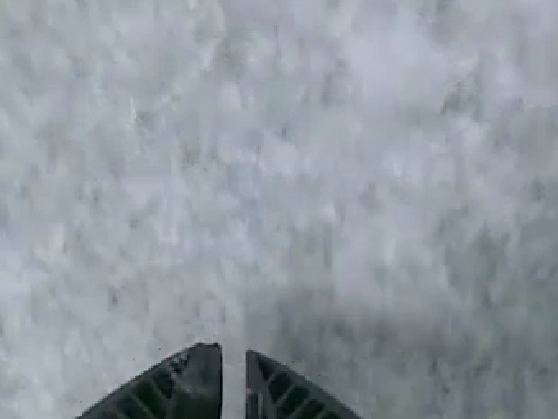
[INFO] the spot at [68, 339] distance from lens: 153 millimeters.
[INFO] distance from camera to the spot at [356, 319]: 154 millimeters.
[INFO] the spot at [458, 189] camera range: 163 millimeters.
